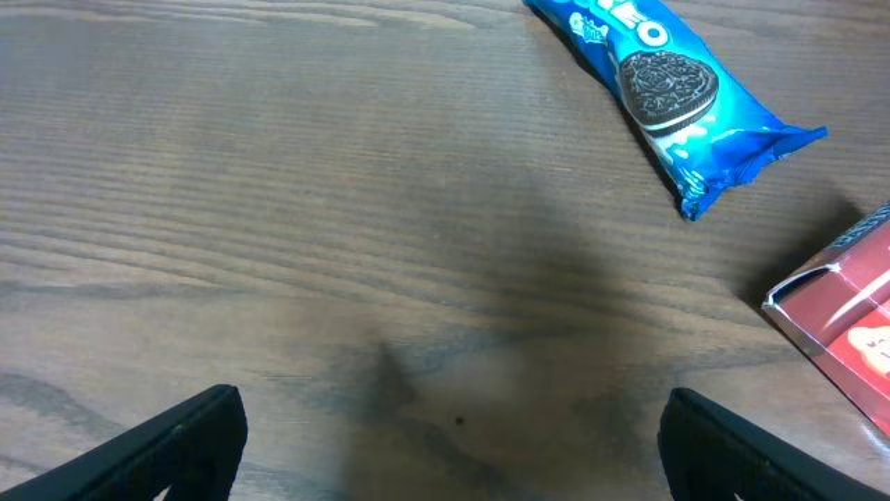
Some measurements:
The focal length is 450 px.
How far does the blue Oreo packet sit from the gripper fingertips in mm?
161

